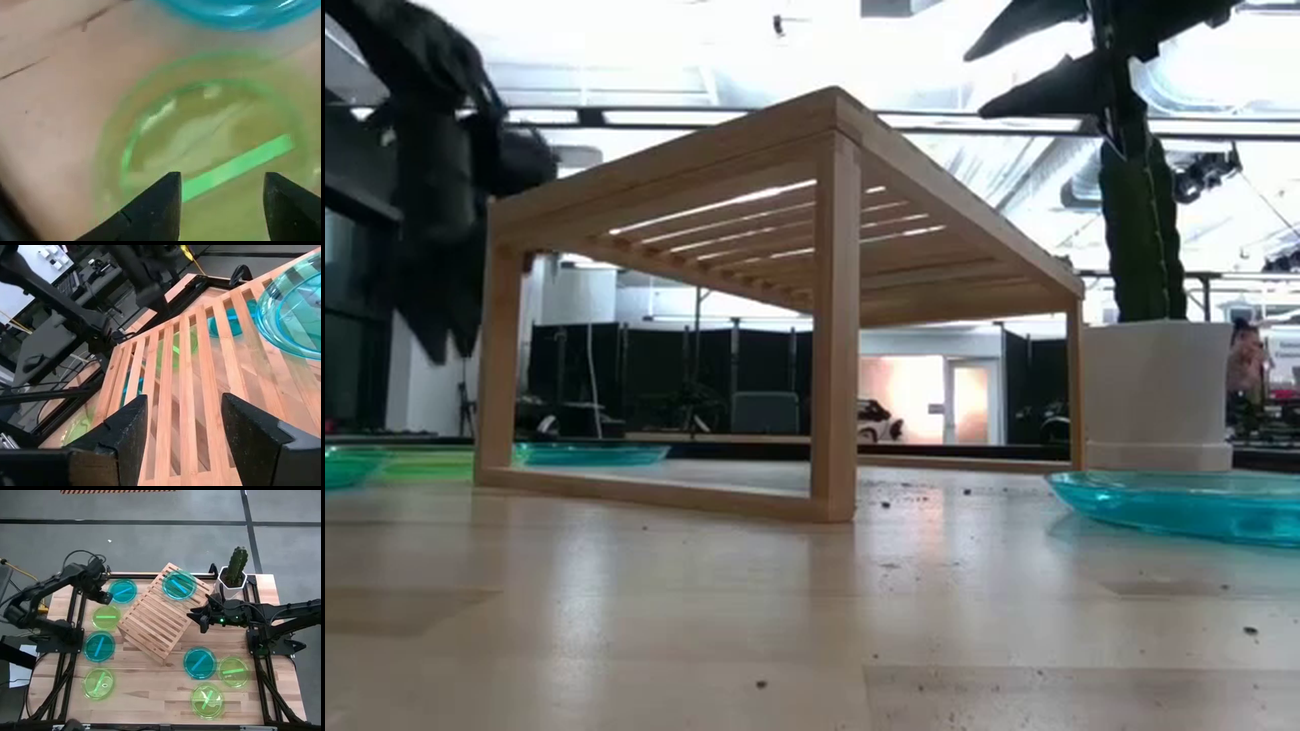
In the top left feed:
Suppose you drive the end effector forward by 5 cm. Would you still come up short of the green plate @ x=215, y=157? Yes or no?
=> yes
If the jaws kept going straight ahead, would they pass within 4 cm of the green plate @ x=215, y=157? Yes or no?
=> yes
